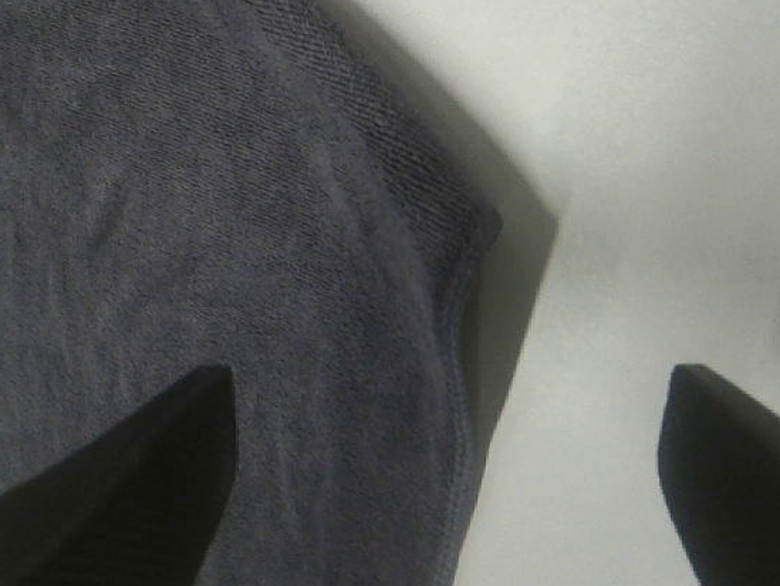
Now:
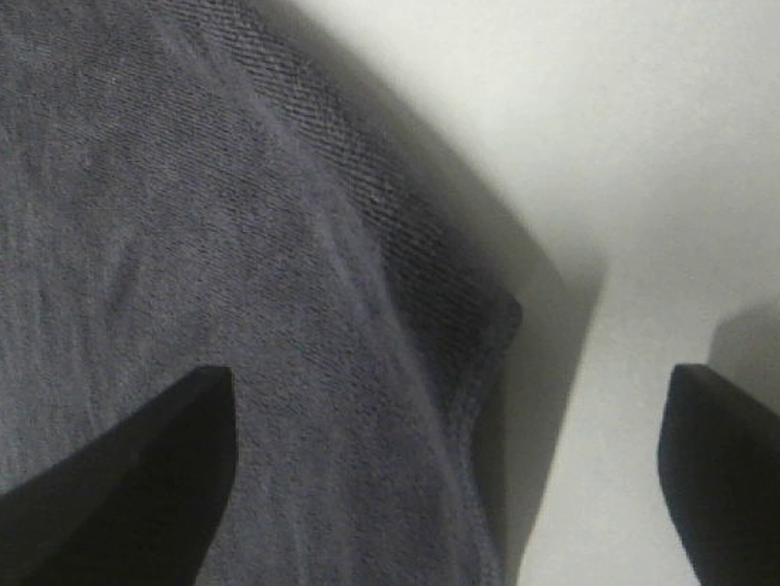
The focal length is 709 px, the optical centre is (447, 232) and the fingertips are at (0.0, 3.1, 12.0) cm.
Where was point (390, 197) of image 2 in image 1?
[392, 120]
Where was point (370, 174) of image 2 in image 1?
[374, 101]
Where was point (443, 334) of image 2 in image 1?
[439, 233]
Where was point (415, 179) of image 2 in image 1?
[413, 107]
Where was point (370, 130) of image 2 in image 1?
[372, 64]
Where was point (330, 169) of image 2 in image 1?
[335, 98]
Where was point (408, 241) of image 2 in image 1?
[408, 157]
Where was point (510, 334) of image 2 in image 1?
[494, 235]
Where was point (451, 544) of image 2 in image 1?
[429, 433]
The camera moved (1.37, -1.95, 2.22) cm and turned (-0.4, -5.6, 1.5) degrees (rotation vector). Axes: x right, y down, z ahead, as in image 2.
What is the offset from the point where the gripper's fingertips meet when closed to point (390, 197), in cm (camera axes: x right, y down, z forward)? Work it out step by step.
Same point in image 1: (392, 120)
Lens distortion: small
Without the rotation = (392, 120) rotated by (0.4, 5.6, -1.5) degrees = (458, 116)
Parallax in y = 116 - 197 = -81 px
Pixels from centre = 116 - 232 = -116 px
Depth = (focal length · move down - pixels from centre · move ahead) / parallax = (709 · (-1.95) - (-116) · 2.22) / (-81) = (-1382.55 - (-257.52)) / (-81) = -1125.03 / (-81) = 13.9 cm
Right of the camera = (x - centre x) · depth / focal length = (390 - 447) · 13.9 / 709 = -1.1 cm
Down from the camera = (y - centre y) · depth / focal length = (197 - 232) · 13.9 / 709 = -0.7 cm
Offset = (right, down, depth) - fingertips = (-1.1, -0.7, 13.9) - (0.0, 3.1, 12.0) = (-1.1, -3.8, 1.9) cm
Between the fingers? no
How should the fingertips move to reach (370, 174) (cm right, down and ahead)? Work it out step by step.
Same point in image 1: (374, 101)
Lens distortion: small
Without the rotation = (374, 101) rotated by (0.4, 5.6, -1.5) degrees = (440, 98)
Parallax in y = 98 - 174 = -76 px
Pixels from centre = 98 - 232 = -134 px
Depth = (focal length · move down - pixels from centre · move ahead) / parallax = (709 · (-1.95) - (-134) · 2.22) / (-76) = (-1382.55 - (-297.48)) / (-76) = -1085.07 / (-76) = 14.3 cm
Right of the camera = (x - centre x) · depth / focal length = (370 - 447) · 14.3 / 709 = -1.6 cm
Down from the camera = (y - centre y) · depth / focal length = (174 - 232) · 14.3 / 709 = -1.2 cm
Offset = (right, down, depth) - fingertips = (-1.6, -1.2, 14.3) - (0.0, 3.1, 12.0) = (-1.6, -4.3, 2.3) cm
Between the fingers? no
